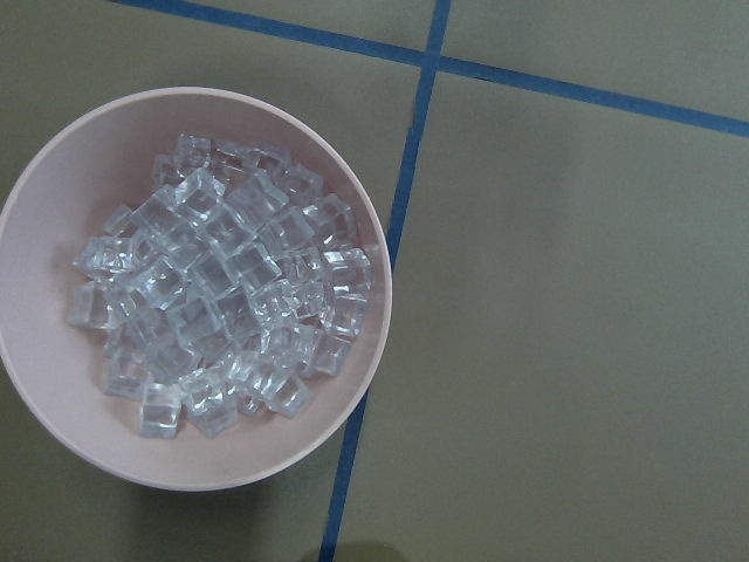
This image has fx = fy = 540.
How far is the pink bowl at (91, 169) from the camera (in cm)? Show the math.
True size ≈ 19.9 cm
Edge pixels: (196, 88), (196, 489)
Size in pixels = 489 - 88 = 401 px
Distance = focal length * true size / size in pixels = 540 * 19.9 / 401 = 26.8 cm
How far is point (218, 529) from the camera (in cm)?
37.1
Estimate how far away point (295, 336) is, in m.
0.315
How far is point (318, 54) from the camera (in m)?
0.360
